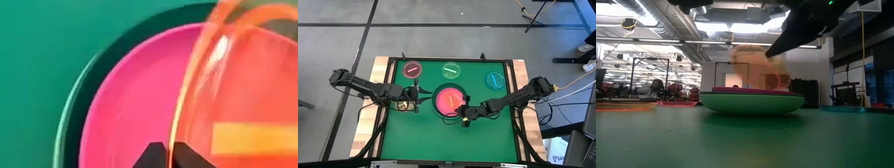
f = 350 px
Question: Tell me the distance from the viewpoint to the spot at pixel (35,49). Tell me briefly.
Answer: Roughly 25.0 centimeters from the viewpoint.

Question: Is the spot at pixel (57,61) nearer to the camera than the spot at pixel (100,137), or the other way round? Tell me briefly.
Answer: Should be the spot at pixel (100,137).

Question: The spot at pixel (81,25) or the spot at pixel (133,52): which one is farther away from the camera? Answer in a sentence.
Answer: That's the spot at pixel (81,25).

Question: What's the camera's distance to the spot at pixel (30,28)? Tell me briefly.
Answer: Maybe 25.8 centimeters.

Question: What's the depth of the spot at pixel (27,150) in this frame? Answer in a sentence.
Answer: Its depth is about 21.0 centimeters.

